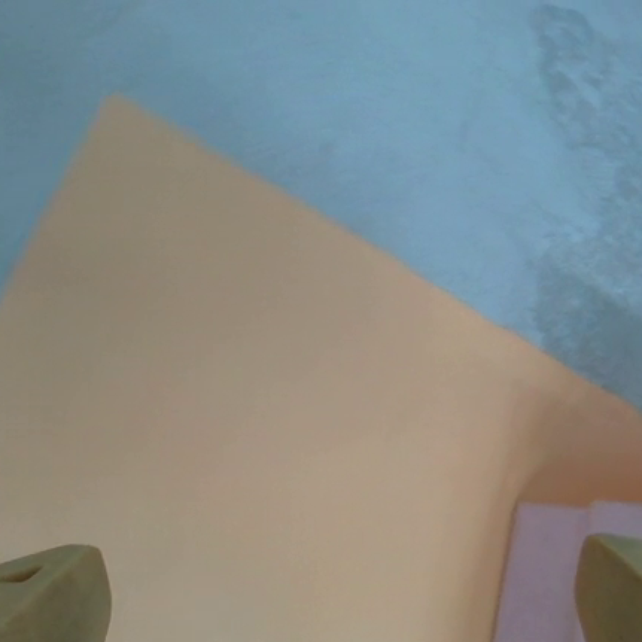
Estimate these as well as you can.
The gap from the gripper tips to the paper at column 210, row 391 is around 10.2 cm.
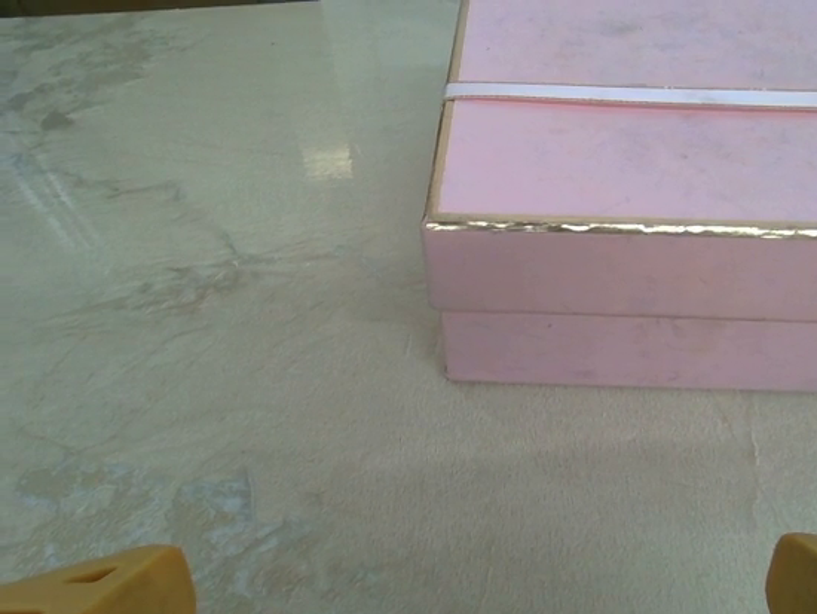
The gap from the gripper tips to the gift box at column 688, row 192 is around 10.6 cm.
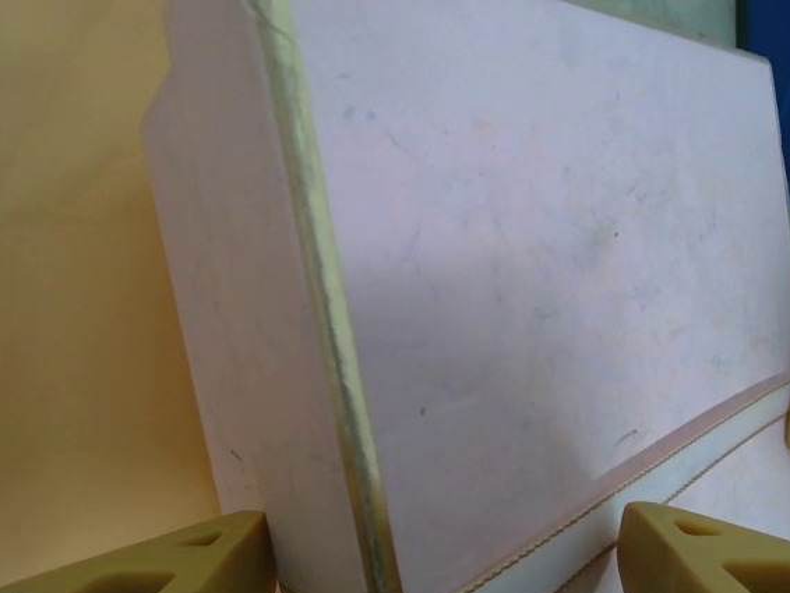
The gap from the gripper tips to the gift box at column 478, row 243 is around 5.0 cm.
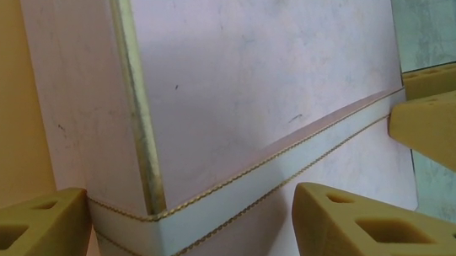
The gap from the gripper tips to the gift box at column 209, row 24 is around 5.0 cm.
